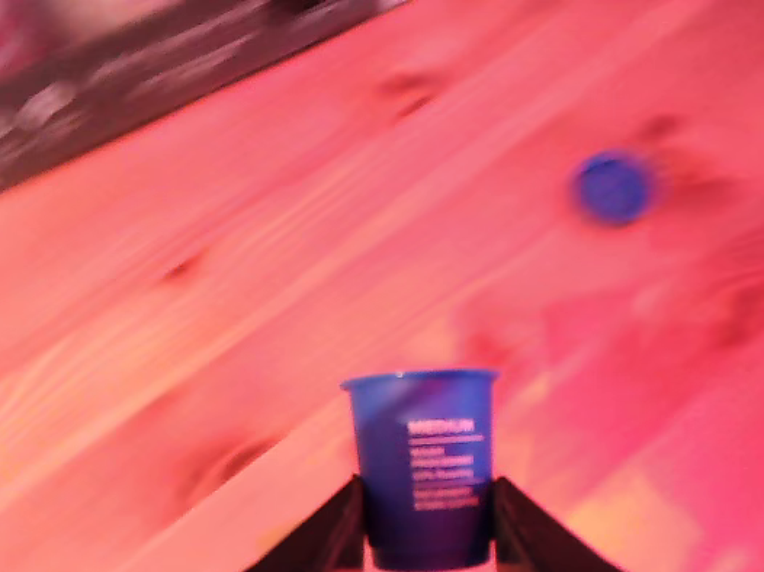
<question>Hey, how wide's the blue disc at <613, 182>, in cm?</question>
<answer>about 3.4 centimeters</answer>
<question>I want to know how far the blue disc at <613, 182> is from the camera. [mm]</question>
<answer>about 309 millimeters</answer>
